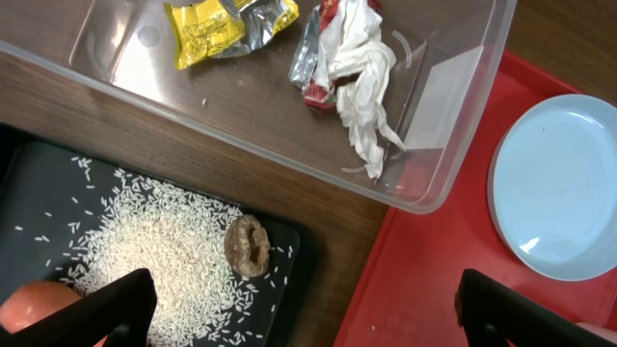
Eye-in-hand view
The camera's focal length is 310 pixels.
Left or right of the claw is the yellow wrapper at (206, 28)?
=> Left, as far as I can tell.
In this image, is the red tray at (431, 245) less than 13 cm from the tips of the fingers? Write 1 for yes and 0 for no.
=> 0
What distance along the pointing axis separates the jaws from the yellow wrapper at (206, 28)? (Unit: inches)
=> I'd say 8.1 in.
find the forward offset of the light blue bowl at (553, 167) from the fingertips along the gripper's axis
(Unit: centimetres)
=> I'd say 22.7 cm.
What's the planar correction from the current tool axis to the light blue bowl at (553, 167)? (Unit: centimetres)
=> The gripper should go 25.9 cm right and 6.5 cm down.
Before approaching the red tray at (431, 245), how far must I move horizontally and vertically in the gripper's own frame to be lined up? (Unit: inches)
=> To line the gripper up with the red tray at (431, 245) in its own frame, it should move 4.8 in right and 4.9 in down.
